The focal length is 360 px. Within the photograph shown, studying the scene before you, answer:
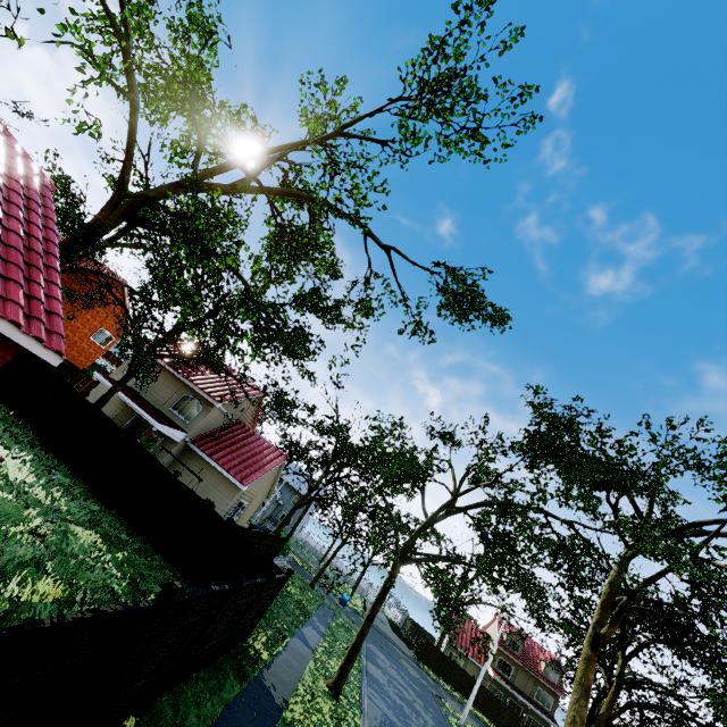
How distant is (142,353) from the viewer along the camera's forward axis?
16.5 meters

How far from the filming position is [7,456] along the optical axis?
1194cm

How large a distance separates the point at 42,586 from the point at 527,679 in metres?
55.4

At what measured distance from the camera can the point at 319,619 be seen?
23.6 meters

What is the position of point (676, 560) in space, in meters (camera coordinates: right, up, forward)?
(10.83, -6.82, 12.58)

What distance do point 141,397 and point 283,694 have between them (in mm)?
20717

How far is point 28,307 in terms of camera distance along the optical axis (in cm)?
744

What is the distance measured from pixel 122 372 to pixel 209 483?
10.8 m

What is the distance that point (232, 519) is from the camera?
1391 cm

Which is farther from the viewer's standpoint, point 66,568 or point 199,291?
point 199,291

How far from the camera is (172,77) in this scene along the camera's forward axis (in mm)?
18562

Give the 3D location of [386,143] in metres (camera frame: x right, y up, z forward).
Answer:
(1.01, 9.53, 15.76)

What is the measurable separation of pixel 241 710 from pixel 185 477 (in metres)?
17.5

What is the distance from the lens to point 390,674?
973 inches

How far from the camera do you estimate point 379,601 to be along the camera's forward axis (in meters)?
15.7

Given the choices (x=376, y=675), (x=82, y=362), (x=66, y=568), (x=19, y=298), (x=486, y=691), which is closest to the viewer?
(x=19, y=298)

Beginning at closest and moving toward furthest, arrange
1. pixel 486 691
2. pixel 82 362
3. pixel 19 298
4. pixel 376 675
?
pixel 19 298 < pixel 376 675 < pixel 82 362 < pixel 486 691

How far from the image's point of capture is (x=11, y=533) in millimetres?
8312

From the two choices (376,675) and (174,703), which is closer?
(174,703)

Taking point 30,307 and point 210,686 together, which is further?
point 210,686

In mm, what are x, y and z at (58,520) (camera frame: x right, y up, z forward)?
(-8876, -4578, 10578)

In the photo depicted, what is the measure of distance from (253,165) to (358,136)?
30.9 ft

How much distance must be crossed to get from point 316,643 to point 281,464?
37.8ft
